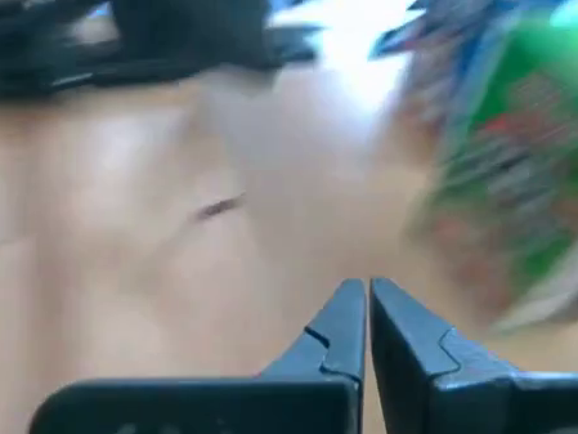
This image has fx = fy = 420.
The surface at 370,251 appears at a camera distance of 0.219m.
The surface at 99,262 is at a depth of 0.377m.
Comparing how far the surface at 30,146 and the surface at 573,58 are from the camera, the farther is the surface at 30,146.
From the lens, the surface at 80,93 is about 0.528m away.
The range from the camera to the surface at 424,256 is 0.218m.
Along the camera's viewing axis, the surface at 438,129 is 0.252m out.
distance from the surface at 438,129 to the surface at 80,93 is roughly 0.449m
